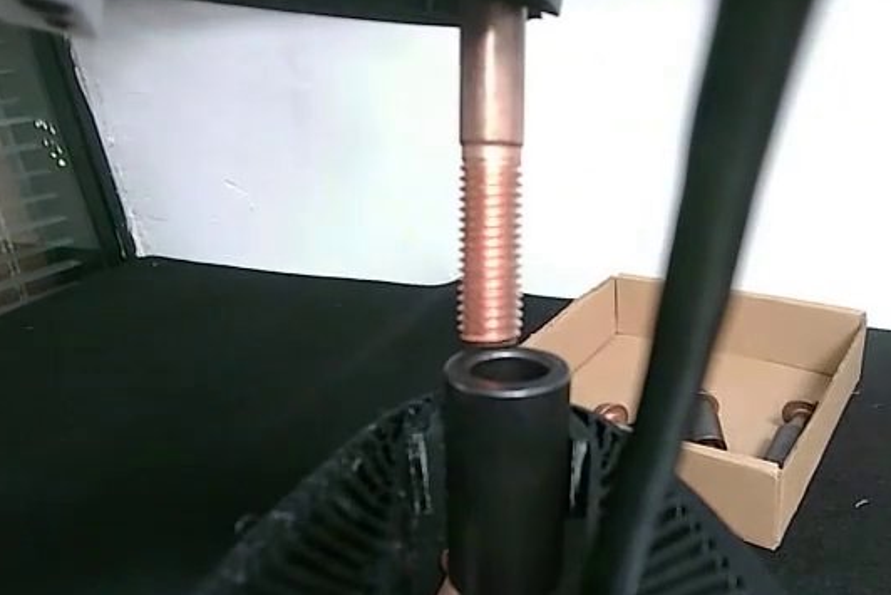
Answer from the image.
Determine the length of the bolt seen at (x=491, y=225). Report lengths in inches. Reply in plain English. The overall length of the bolt seen at (x=491, y=225) works out to 2 inches.
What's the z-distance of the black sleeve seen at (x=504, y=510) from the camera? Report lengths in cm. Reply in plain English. The black sleeve seen at (x=504, y=510) sits 11 centimetres from the camera.
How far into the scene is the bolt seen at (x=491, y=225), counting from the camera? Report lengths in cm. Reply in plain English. In this image, the depth of the bolt seen at (x=491, y=225) is roughly 11 centimetres.
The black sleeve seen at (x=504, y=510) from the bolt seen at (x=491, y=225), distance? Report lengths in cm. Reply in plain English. A straight line from the black sleeve seen at (x=504, y=510) to the bolt seen at (x=491, y=225) would be 4 centimetres long.
